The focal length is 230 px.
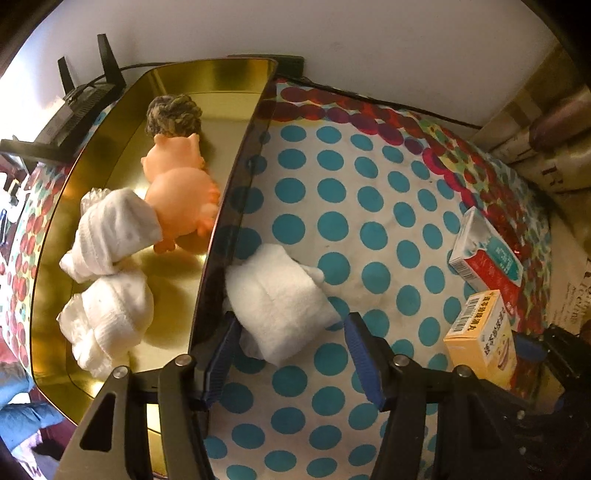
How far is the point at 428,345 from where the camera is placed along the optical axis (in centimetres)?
15.4

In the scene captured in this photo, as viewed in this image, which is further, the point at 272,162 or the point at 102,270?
the point at 272,162

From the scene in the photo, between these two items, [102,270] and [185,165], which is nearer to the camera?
[102,270]

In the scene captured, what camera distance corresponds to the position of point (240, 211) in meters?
0.16

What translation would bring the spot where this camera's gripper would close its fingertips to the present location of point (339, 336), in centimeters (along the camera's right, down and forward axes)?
(3.5, 2.1, 2.3)

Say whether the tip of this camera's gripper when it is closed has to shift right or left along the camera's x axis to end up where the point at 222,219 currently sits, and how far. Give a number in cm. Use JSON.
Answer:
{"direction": "left", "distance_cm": 3.6}

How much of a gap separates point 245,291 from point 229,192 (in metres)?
0.06

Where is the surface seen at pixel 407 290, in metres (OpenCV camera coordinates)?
(0.093, 0.025, 0.164)

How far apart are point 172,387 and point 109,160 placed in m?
0.22

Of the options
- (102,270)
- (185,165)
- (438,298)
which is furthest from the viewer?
(438,298)

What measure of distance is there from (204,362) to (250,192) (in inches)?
5.26

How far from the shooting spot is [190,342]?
9.6 cm

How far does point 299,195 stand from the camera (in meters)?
0.17

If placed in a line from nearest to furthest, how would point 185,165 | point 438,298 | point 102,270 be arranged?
point 102,270
point 185,165
point 438,298

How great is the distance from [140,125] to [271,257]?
216 millimetres

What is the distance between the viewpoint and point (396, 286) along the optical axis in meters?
0.17

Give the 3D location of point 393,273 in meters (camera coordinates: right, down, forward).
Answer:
(0.081, 0.012, 0.167)

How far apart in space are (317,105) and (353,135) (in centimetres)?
5.3

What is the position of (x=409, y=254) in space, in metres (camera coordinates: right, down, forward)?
(0.099, -0.003, 0.171)

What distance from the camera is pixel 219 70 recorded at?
0.560 feet

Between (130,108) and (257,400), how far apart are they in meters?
0.29

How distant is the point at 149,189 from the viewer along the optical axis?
0.396ft

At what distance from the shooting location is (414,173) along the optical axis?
0.19 m

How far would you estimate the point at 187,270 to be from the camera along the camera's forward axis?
0.491 ft

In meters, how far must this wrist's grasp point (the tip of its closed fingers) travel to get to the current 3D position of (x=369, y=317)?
0.07

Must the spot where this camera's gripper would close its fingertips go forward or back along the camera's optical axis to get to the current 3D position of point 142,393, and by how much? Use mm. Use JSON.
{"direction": "back", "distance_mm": 72}

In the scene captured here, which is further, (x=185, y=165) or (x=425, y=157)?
(x=425, y=157)
